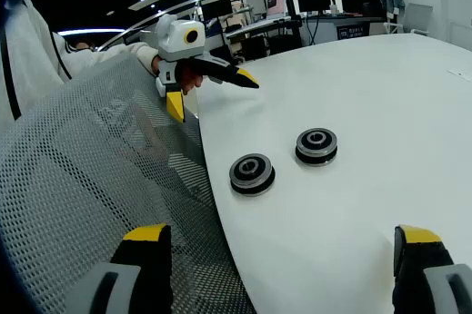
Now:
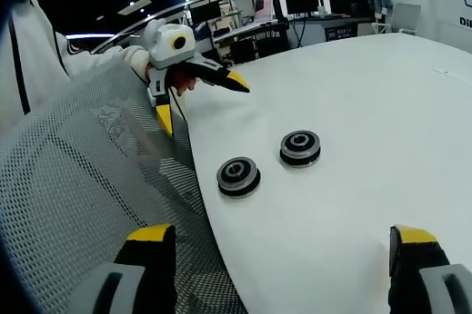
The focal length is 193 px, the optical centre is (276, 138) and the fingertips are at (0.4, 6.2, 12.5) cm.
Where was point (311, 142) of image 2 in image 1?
[328, 140]
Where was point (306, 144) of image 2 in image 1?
[322, 142]
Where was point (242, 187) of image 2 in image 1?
[256, 184]
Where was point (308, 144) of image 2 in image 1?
[325, 143]
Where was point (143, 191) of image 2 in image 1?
[149, 188]
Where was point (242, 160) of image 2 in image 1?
[256, 157]
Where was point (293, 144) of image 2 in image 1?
[309, 142]
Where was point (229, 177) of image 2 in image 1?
[242, 174]
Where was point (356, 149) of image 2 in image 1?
[373, 146]
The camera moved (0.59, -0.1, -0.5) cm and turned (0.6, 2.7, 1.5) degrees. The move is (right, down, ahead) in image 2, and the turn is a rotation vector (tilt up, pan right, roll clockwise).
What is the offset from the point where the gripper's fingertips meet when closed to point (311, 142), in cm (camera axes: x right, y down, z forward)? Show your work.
Same point in image 1: (328, 140)
Lens distortion: small
Corrected for the turn = (328, 140) rotated by (-0.6, -2.7, -1.5) degrees = (318, 141)
Shift in x = 318 − 311 = 7 px, too small to triangulate
Depth ≈ 19.8 cm
Right of the camera = (x − centre x) × depth ÷ focal length = (311 − 276) × 19.8 ÷ 193 = 3.6 cm
Down from the camera = (y − centre y) × depth ÷ focal length = (142 − 138) × 19.8 ÷ 193 = 0.4 cm
From the fingertips = (right, down, depth) − fingertips = (3.6, 0.4, 19.8) − (0.4, 6.2, 12.5) = (3.2, -5.8, 7.3) cm
If I closed now, would that point be between the fingertips? no
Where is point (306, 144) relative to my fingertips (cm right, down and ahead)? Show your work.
Same point in image 1: (322, 142)
Lens distortion: small
Corrected for the turn = (322, 142) rotated by (-0.6, -2.7, -1.5) degrees = (313, 143)
Shift in x = 313 − 306 = 7 px, too small to triangulate
Depth ≈ 19.5 cm
Right of the camera = (x − centre x) × depth ÷ focal length = (306 − 276) × 19.5 ÷ 193 = 3.0 cm
Down from the camera = (y − centre y) × depth ÷ focal length = (144 − 138) × 19.5 ÷ 193 = 0.6 cm
From the fingertips = (right, down, depth) − fingertips = (3.0, 0.6, 19.5) − (0.4, 6.2, 12.5) = (2.6, -5.6, 7.0) cm
If I closed now, would that point be between the fingertips? no
